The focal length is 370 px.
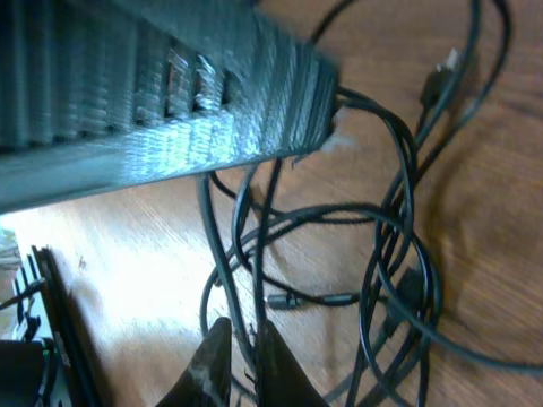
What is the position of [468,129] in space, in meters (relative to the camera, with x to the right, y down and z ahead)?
(0.101, -0.038, 0.194)

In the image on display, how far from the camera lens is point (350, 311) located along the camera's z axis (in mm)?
201

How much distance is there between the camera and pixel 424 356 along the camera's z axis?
17.2 centimetres

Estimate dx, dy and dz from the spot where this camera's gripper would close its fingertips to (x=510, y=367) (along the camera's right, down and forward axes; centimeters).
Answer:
(10.3, 3.2, 5.9)

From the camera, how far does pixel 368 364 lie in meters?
0.185

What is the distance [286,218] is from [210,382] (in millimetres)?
183

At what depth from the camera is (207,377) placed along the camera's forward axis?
0.062 metres

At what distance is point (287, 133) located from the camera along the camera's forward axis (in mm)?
64

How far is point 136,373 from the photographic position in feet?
0.947

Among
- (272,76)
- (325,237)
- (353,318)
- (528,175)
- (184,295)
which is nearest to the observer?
(272,76)

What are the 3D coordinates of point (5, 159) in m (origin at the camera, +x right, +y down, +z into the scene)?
(-0.047, -0.008, 0.061)

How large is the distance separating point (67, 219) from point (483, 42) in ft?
1.553

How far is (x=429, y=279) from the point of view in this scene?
0.177 m

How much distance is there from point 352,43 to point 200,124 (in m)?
0.232

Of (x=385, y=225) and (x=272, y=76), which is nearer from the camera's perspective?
(x=272, y=76)

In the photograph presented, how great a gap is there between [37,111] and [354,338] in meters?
0.179

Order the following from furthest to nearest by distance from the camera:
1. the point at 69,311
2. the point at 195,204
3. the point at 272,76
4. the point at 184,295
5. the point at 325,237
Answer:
1. the point at 69,311
2. the point at 195,204
3. the point at 184,295
4. the point at 325,237
5. the point at 272,76

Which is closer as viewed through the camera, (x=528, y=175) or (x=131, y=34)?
(x=131, y=34)

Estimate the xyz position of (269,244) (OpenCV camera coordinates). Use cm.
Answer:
(-0.2, 2.8, 24.8)

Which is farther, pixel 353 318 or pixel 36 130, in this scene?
pixel 353 318

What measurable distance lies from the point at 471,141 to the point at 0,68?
198mm

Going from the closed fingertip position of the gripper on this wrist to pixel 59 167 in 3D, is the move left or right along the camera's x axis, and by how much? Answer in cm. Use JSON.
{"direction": "left", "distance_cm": 3.2}

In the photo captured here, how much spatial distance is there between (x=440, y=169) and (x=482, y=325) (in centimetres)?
7.8

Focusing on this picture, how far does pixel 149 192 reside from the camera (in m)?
0.359

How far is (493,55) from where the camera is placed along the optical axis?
7.83 inches

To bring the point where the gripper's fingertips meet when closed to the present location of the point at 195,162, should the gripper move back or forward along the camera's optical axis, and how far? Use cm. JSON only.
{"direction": "back", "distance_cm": 3.0}

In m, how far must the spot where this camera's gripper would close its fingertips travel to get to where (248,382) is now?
0.150
